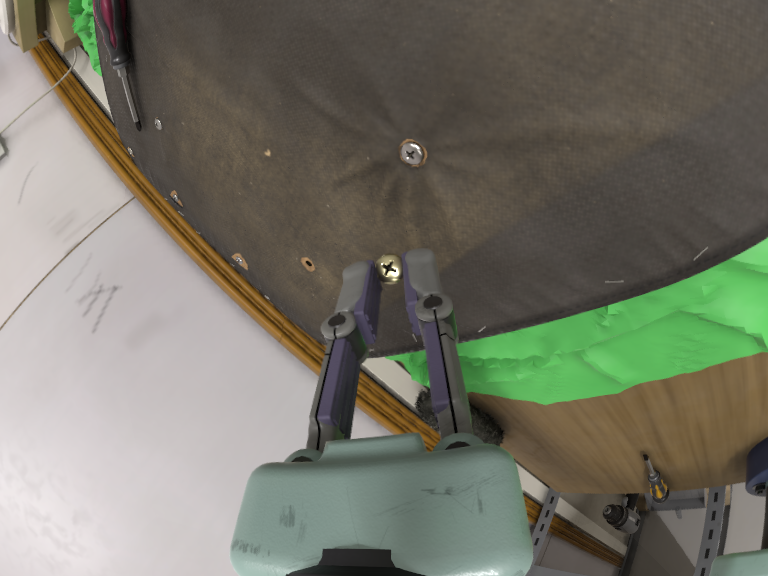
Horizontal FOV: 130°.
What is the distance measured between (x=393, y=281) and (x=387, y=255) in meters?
0.01

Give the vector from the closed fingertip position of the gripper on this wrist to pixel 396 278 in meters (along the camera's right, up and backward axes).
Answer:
(0.002, 0.006, -0.009)

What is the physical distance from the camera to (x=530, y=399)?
0.38 meters

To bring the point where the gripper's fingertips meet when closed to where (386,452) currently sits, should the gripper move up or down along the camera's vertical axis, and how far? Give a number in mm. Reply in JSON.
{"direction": "down", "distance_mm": 30}

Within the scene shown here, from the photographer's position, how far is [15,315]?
0.893 feet

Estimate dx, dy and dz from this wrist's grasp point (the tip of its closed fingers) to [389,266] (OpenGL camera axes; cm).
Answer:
(0.0, 1.1, -1.1)

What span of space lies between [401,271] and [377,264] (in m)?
0.01

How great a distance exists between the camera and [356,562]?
3.9 centimetres

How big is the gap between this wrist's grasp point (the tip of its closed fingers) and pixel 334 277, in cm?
15.5

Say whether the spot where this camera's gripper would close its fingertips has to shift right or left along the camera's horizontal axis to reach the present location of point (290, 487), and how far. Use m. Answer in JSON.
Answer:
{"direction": "left", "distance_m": 0.020}

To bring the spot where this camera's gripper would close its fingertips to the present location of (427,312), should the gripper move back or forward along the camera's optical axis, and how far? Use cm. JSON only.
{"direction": "back", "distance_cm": 2.9}

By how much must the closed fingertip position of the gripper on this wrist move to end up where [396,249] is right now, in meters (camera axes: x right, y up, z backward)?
(0.005, 0.027, -0.089)

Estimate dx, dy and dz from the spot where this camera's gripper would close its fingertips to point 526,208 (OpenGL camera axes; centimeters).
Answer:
(6.7, 4.1, -2.2)

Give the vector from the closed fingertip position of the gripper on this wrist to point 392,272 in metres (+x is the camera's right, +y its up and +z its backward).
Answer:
(0.001, 0.008, -0.009)

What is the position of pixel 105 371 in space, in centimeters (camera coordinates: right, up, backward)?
(-37.9, -11.4, -34.0)

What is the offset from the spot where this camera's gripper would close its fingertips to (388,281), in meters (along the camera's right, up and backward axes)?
(-0.001, 0.005, -0.010)

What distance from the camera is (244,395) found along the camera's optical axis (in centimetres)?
44.1

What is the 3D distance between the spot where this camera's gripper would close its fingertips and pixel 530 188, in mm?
83

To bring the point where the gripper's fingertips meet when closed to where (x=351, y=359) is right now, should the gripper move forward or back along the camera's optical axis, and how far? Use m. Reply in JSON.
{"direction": "back", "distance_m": 0.027}
